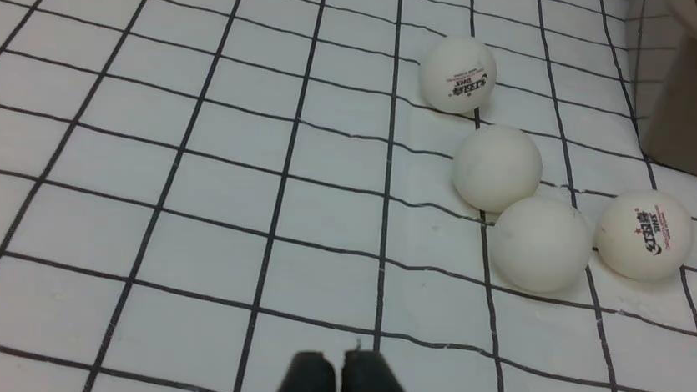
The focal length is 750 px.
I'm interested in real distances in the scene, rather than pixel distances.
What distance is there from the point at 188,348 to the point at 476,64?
0.212m

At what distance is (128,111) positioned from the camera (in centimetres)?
32.8

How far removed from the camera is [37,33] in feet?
1.138

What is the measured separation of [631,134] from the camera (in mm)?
426

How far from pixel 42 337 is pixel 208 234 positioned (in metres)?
0.074

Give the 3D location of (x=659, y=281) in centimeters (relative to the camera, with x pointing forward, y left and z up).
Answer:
(34.7, -14.1, -3.9)

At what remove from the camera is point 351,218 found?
12.59 inches

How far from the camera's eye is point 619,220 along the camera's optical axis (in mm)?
332

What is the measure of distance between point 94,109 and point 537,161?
196mm

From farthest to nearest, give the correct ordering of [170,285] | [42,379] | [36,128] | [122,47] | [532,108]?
[532,108], [122,47], [36,128], [170,285], [42,379]

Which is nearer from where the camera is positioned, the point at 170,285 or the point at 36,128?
the point at 170,285

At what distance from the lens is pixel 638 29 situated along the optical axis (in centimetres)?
47.5

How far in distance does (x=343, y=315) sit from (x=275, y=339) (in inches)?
1.15

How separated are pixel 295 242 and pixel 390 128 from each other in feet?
0.314

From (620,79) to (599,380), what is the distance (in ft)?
0.772

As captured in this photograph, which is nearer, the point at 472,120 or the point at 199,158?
the point at 199,158

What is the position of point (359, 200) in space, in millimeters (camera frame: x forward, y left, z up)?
(329, -5, -2)

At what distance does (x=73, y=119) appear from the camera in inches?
12.40

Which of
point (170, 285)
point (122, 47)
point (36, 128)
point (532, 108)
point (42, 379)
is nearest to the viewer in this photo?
point (42, 379)

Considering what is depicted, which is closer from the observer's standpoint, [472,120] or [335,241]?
[335,241]

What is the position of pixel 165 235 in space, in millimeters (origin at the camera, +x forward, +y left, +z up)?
(285, 70, -15)

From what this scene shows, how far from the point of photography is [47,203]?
0.280m

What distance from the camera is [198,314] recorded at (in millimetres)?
265
